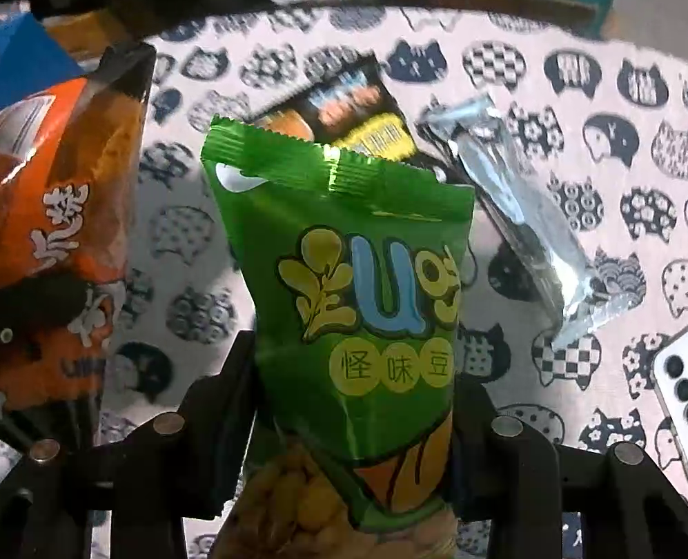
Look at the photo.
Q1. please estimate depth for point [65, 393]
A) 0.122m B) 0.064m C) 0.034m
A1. A

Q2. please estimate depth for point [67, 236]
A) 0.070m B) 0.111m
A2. B

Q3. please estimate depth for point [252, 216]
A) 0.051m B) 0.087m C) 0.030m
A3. B

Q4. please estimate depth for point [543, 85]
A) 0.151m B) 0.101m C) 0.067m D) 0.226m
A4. D

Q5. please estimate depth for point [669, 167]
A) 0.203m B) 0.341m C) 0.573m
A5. A

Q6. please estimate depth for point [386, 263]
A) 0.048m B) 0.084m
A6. B

